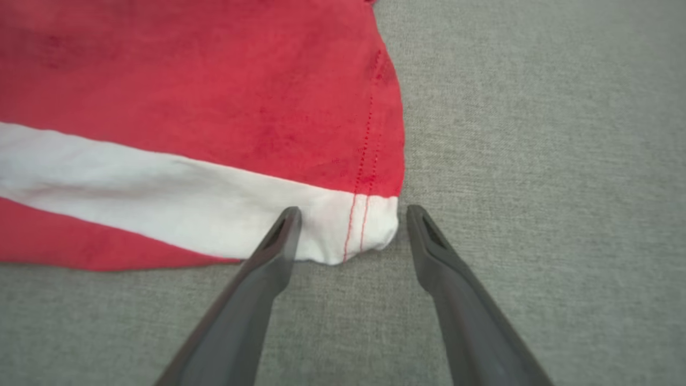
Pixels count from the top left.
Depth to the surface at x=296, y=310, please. 0.094 m
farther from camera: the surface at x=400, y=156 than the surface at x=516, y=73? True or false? false
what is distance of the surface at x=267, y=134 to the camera 0.105 m
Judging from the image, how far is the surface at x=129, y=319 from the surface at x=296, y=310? 0.062 m
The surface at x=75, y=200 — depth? 0.101 m
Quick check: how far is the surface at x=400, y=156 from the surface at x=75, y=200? 0.132 m
